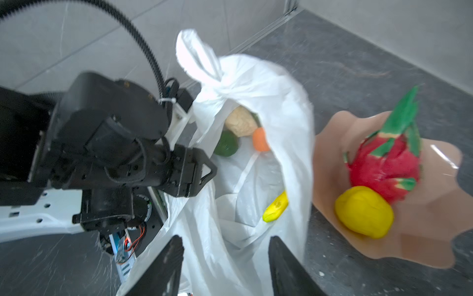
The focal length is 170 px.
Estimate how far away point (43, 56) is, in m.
0.364
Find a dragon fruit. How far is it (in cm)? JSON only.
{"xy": [383, 164], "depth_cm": 27.3}
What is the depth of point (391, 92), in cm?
41.6
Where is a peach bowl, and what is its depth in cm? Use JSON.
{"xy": [422, 243], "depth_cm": 27.1}
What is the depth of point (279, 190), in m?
0.360
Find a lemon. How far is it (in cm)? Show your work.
Position in the image: (363, 210)
Edges: (352, 230), (377, 193)
Span in the image = √((377 - 352)² + (230 - 193)²) = 45 px
True span ≈ 6.9 cm
Depth = focal length × true span / span in the image = 170 × 6.9 / 45 = 26.1 cm
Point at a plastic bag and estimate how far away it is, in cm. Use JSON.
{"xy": [255, 84], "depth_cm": 18.0}
